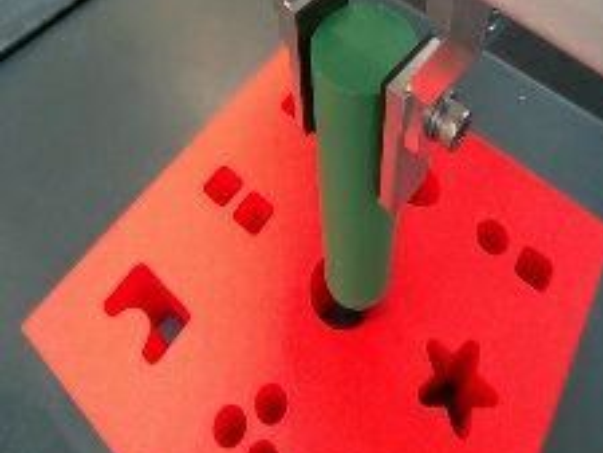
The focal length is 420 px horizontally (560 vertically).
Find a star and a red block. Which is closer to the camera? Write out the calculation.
Star: at (456, 384), depth: about 23.1 cm
Red block: at (191, 336), depth: about 20.7 cm
Compare the depths: 20.7 < 23.1
Closer: red block
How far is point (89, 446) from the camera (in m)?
0.231
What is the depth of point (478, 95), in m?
0.351
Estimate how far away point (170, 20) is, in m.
0.384
